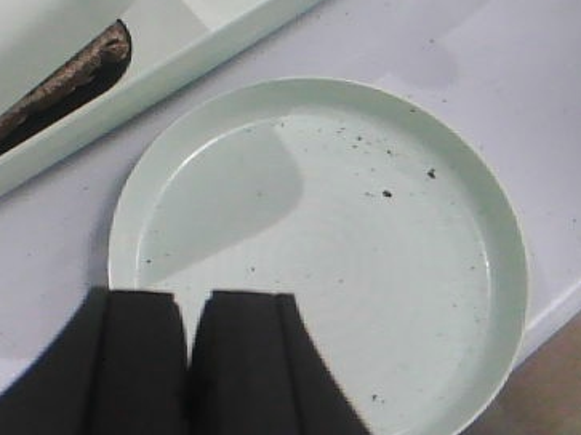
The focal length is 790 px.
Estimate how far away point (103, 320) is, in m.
0.104
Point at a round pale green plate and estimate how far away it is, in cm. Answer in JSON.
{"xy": [317, 189], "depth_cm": 38.3}
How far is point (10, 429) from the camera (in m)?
0.077
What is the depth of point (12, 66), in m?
0.296
